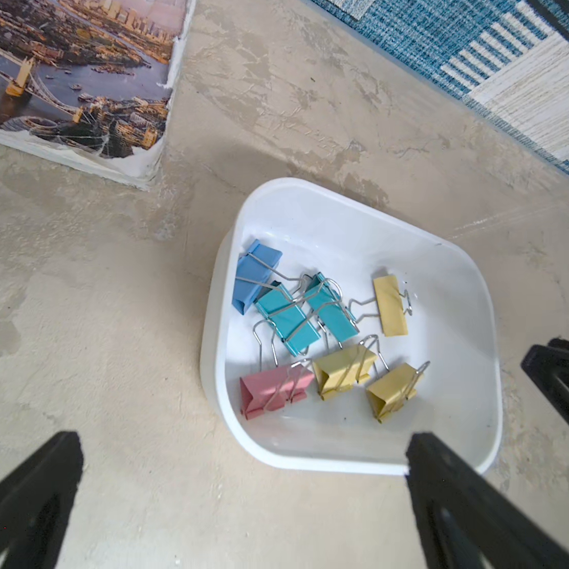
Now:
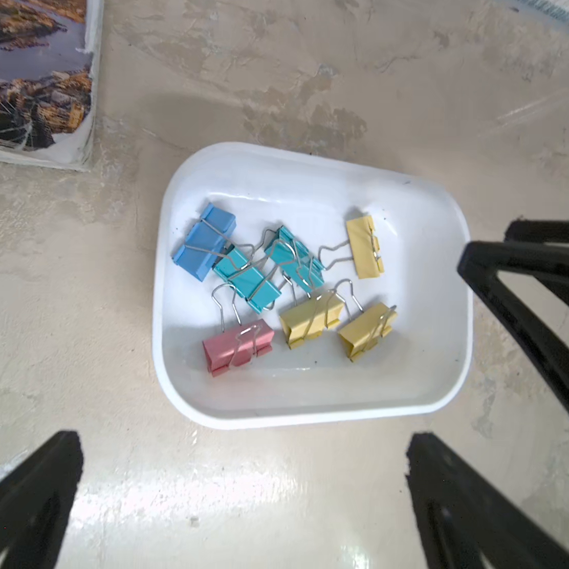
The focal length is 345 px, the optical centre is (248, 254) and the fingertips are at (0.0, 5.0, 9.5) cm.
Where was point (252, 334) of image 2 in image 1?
[298, 372]
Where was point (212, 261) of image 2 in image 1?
[257, 294]
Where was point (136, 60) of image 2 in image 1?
[201, 106]
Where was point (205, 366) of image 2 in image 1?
[239, 406]
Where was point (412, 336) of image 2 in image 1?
[436, 402]
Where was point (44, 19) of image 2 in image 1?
[133, 55]
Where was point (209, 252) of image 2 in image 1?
[257, 283]
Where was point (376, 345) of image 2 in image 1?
[402, 407]
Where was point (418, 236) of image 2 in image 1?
[440, 303]
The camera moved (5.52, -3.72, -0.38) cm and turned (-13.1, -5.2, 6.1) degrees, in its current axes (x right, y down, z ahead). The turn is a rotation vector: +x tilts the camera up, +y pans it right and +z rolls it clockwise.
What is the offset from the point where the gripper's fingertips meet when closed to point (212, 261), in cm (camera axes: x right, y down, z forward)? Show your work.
In image 1: (257, 294)
Lens distortion: small
With the camera's turn undone = (257, 294) rotated by (13.1, 5.2, -6.1) degrees = (289, 212)
Disparity in x = 289 - 212 = 77 px
Pixels from centre = 289 - 248 = 41 px
Depth = (focal length · move right - pixels from centre · move ahead) / disparity = (345 · 5.52 - 41 · (-0.38)) / 77 = (1904.4 - (-15.58)) / 77 = 1919.98 / 77 = 24.9 cm
Right of the camera = (x - centre x) · depth / focal length = (212 - 248) · 24.9 / 345 = -2.6 cm
Down from the camera = (y - centre y) · depth / focal length = (261 - 254) · 24.9 / 345 = 0.5 cm
From the fingertips = (right, down, depth) - fingertips = (-2.6, 0.5, 24.9) - (0.0, 5.0, 9.5) = (-2.6, -4.5, 15.4) cm
Between the fingers? no
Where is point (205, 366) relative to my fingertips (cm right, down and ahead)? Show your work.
In image 1: (239, 406)
Lens distortion: small
With the camera's turn undone = (239, 406) rotated by (13.1, 5.2, -6.1) degrees = (281, 318)
Disparity in x = 281 - 205 = 76 px
Pixels from centre = 281 - 248 = 33 px
Depth = (focal length · move right - pixels from centre · move ahead) / disparity = (345 · 5.52 - 33 · (-0.38)) / 76 = (1904.4 - (-12.54)) / 76 = 1916.94 / 76 = 25.2 cm
Right of the camera ≈ -3.1 cm
Down from the camera ≈ 7.6 cm
From the fingertips = (right, down, depth) - fingertips = (-3.1, 7.6, 25.2) - (0.0, 5.0, 9.5) = (-3.1, 2.6, 15.7) cm
Between the fingers? no
